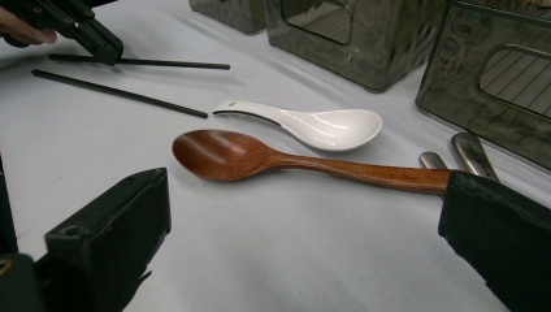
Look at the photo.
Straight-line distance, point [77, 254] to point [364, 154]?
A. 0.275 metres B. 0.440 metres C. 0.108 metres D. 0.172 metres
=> D.
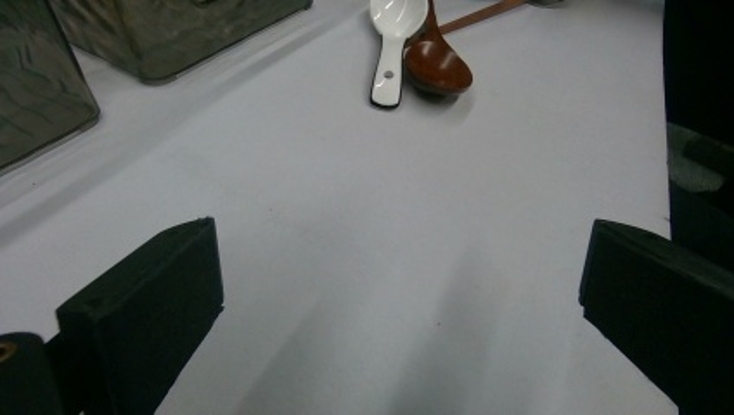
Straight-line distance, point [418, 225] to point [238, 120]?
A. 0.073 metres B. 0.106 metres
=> B.
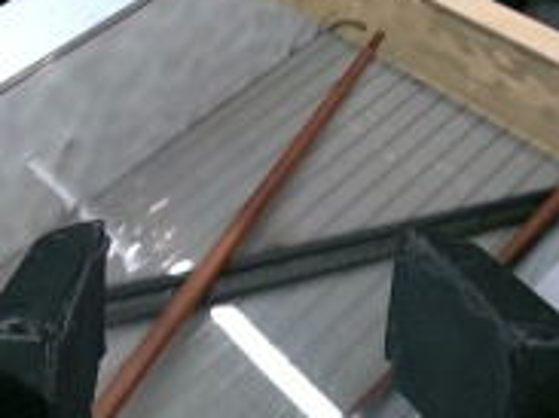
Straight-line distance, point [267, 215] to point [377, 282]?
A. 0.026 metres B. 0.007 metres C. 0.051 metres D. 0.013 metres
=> C.
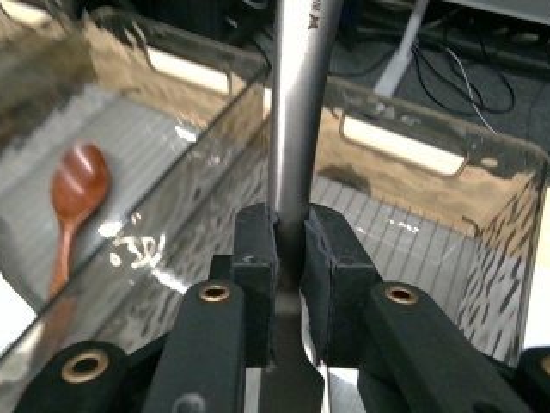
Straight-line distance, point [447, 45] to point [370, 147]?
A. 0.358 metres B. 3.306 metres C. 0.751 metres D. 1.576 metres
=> D.
